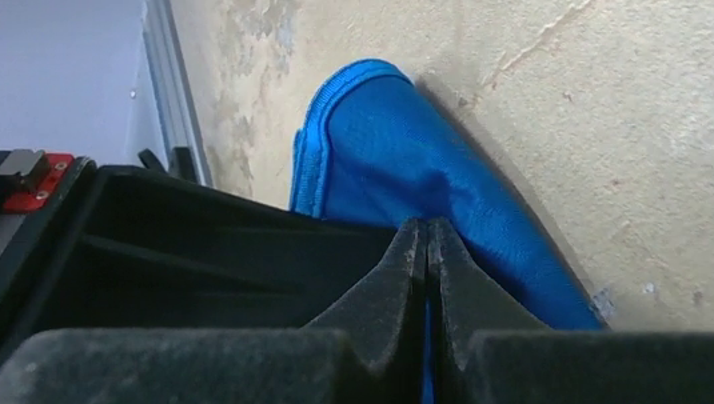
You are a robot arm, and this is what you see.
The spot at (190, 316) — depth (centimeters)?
13.3 centimeters

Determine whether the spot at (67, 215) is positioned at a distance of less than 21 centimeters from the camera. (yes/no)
yes

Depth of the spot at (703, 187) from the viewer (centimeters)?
9.2 centimeters

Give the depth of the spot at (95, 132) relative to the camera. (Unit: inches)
26.1 inches

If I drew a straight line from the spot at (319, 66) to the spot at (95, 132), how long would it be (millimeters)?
509 millimeters

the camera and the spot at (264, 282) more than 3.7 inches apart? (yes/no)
yes

